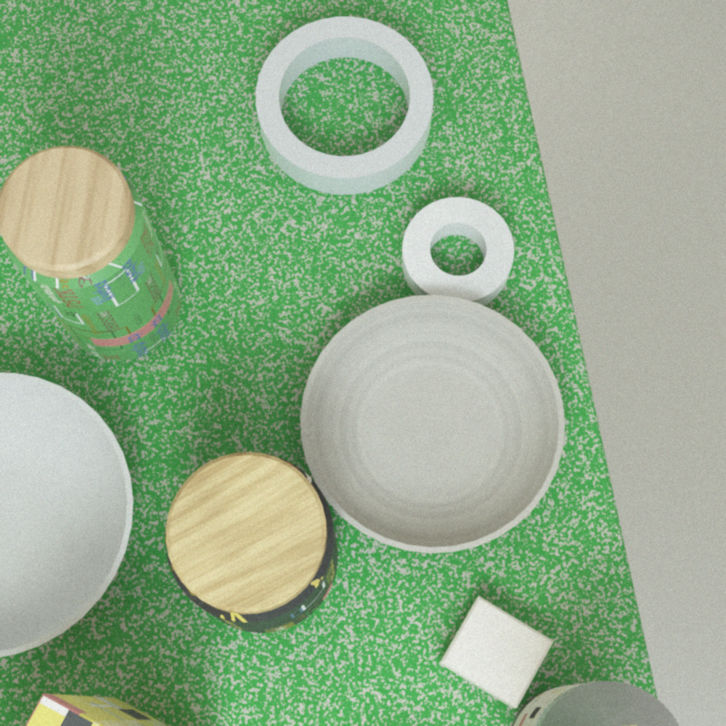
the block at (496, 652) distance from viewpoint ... 66.0cm
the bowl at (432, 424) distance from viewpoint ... 70.9cm
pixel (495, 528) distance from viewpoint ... 67.1cm
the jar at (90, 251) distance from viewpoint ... 58.1cm
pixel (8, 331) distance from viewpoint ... 72.9cm
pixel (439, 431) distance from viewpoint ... 70.8cm
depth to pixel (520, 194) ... 75.0cm
